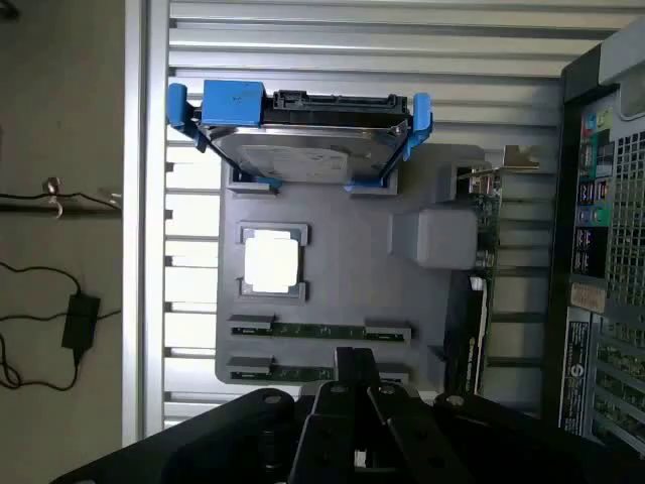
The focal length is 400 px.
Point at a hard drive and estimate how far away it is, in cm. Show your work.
Pixel: (296, 136)
Edge pixels: (173, 126), (419, 144)
Size in the image = √((419 - 173)² + (144 - 126)²) = 247 px
Real size ≈ 11.6 cm
Depth = focal length × real size / size in the image = 400 × 11.6 / 247 = 18.8 cm
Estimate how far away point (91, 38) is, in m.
1.197
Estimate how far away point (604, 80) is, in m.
0.265
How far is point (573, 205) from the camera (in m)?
0.311
